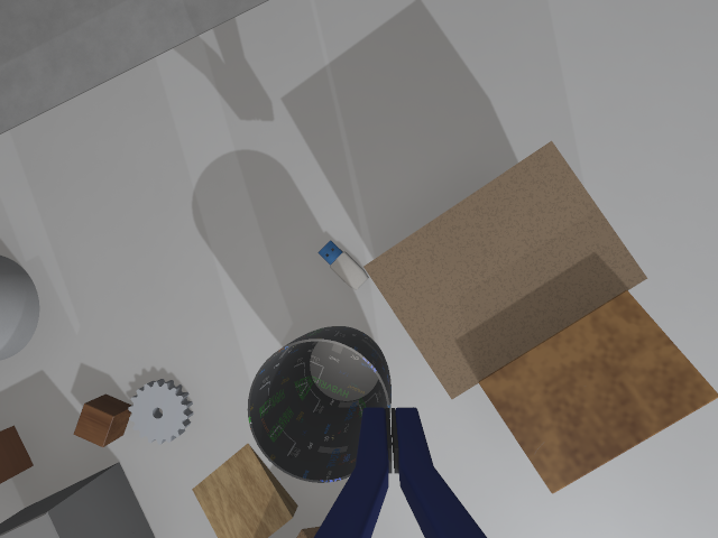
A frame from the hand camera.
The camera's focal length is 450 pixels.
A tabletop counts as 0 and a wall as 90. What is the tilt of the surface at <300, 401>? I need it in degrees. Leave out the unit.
82
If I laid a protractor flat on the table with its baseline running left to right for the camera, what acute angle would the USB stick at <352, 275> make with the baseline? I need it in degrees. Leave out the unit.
44
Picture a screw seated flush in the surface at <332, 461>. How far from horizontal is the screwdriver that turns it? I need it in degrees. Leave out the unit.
1
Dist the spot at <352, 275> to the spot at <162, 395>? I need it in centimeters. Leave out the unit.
16
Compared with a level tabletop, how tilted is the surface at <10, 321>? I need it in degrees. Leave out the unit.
89
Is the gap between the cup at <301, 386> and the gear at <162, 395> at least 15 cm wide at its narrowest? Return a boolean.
False
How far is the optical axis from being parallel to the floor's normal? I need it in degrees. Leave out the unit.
6
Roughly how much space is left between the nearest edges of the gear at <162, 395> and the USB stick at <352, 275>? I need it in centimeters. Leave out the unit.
13
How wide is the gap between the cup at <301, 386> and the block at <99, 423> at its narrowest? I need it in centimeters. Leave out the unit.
13
